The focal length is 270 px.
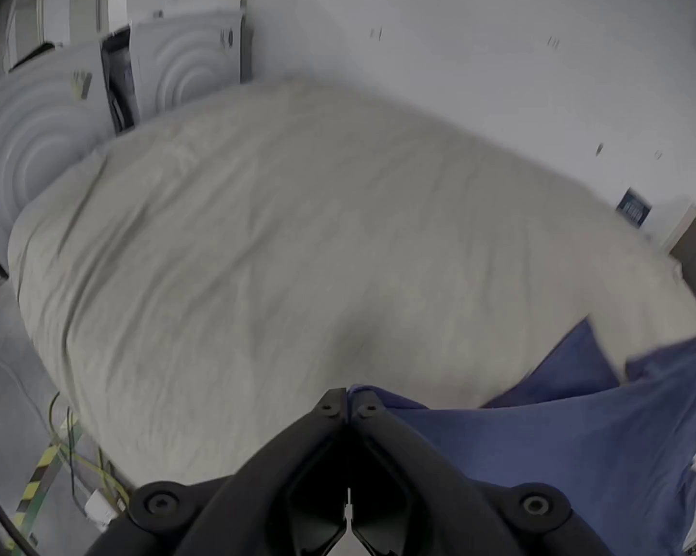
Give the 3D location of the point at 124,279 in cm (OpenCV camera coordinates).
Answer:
(-28.8, 0.4, 27.7)

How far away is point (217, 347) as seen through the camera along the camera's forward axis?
0.252m

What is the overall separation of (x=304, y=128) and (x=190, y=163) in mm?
285

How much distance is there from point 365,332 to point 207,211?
0.944 feet

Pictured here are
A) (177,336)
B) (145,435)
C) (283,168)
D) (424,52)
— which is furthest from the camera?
(424,52)

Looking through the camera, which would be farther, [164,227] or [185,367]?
[164,227]

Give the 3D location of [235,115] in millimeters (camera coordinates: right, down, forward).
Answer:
(-303, -435, 613)

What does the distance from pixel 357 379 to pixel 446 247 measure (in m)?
0.240

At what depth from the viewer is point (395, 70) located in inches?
33.82

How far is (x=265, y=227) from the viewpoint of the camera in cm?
36.1

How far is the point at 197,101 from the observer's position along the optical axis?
0.697 meters

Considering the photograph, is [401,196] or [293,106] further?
[293,106]

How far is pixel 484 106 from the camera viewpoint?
0.814 metres

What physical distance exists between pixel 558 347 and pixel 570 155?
931 millimetres

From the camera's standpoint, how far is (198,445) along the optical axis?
0.192 metres

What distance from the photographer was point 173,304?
0.270 m

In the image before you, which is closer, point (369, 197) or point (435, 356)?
point (435, 356)

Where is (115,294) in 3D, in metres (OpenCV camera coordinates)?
(-0.291, 0.022, 0.262)

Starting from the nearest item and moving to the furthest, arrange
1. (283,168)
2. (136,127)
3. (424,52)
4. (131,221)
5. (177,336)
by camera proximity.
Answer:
(177,336) < (131,221) < (283,168) < (136,127) < (424,52)

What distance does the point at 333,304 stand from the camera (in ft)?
0.994

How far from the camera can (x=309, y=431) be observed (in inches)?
3.07

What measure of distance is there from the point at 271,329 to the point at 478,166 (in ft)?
2.095

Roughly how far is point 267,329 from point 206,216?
207mm
